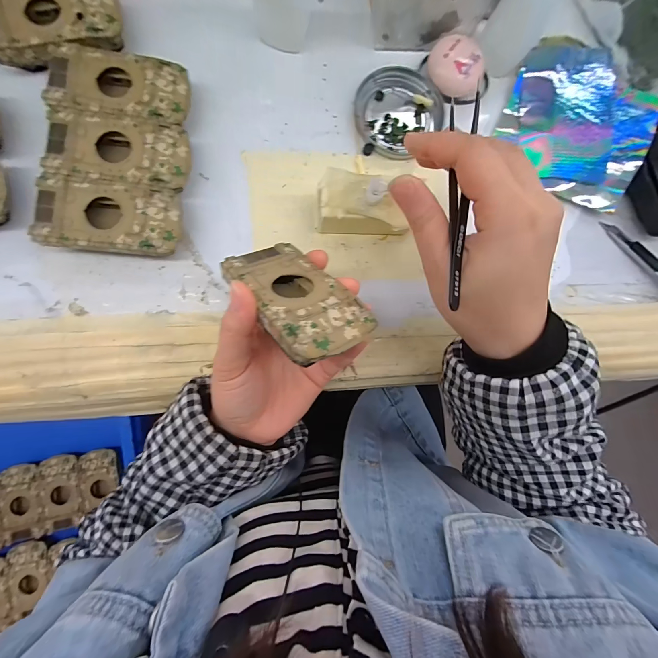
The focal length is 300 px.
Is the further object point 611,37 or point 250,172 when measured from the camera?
point 611,37

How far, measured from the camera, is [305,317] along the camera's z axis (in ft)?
0.507

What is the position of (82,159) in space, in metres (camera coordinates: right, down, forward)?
(-0.178, -0.123, 0.220)

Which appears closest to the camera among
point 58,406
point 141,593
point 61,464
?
point 141,593

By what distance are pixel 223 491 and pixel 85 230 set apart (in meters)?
0.210

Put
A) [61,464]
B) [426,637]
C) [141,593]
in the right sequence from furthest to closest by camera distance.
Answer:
[61,464]
[141,593]
[426,637]

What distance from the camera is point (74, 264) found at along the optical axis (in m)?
0.237

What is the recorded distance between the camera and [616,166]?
0.269 metres

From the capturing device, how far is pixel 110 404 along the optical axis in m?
0.232

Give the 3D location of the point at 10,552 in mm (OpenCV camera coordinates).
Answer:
(-427, 299, 406)

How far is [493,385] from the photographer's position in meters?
0.183

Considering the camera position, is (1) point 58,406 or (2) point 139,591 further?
(1) point 58,406

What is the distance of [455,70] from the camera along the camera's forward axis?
258mm

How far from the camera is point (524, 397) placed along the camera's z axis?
17.3 cm

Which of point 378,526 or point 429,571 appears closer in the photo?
point 429,571

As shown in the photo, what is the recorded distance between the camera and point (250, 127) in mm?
261

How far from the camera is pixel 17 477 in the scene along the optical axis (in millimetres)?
416

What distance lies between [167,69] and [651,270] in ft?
1.465

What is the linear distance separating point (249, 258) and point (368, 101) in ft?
0.640

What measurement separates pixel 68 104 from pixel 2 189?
0.078 metres

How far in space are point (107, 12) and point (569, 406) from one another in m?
0.422

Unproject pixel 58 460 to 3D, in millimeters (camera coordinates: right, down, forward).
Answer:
(-378, 184, 424)

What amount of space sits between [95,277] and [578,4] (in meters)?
0.516
